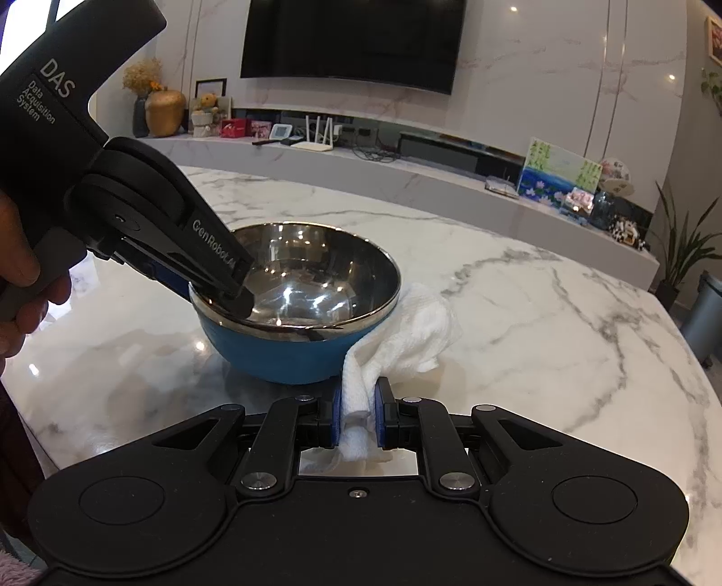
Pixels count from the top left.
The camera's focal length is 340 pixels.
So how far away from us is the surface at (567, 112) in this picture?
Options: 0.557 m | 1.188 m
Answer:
1.188 m
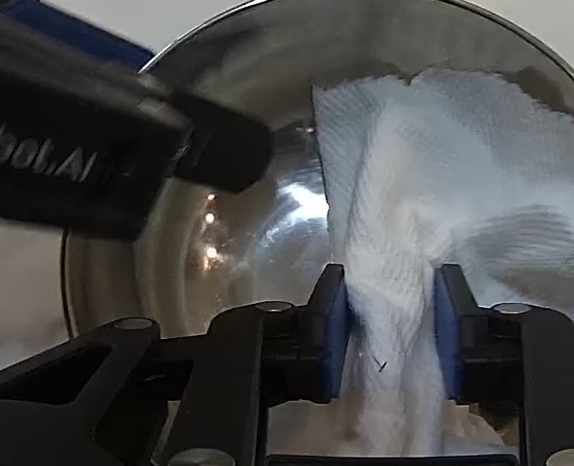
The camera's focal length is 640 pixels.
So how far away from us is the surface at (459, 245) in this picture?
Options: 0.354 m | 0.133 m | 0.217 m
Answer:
0.133 m
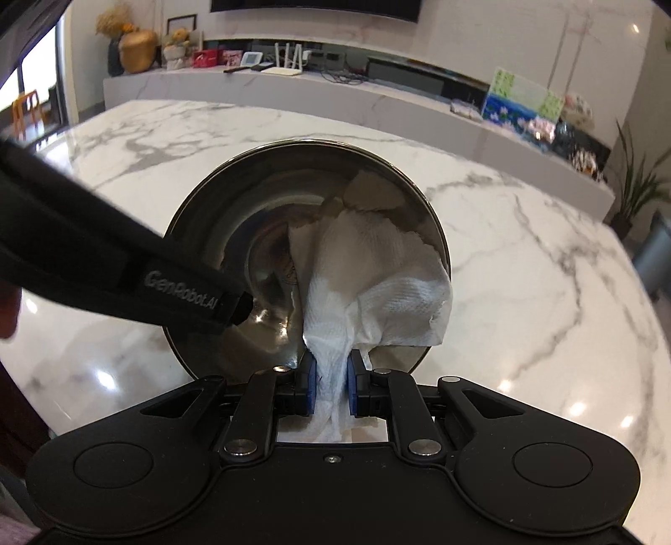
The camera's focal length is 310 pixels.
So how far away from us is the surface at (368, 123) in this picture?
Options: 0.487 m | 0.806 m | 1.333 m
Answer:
1.333 m
